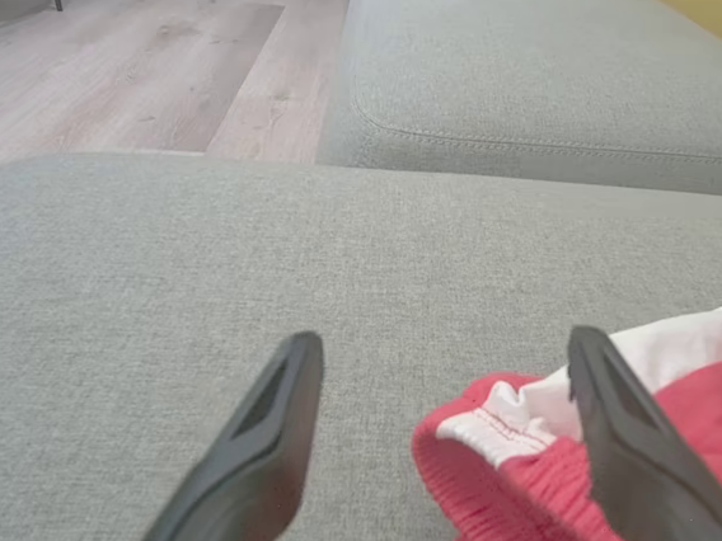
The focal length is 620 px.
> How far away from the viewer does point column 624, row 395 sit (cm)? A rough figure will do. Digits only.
8
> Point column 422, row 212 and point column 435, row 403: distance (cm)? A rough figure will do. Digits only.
15
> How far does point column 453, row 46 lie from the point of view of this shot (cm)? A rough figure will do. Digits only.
65
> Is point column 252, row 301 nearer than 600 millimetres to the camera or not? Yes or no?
Yes.
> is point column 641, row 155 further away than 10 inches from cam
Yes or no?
Yes.
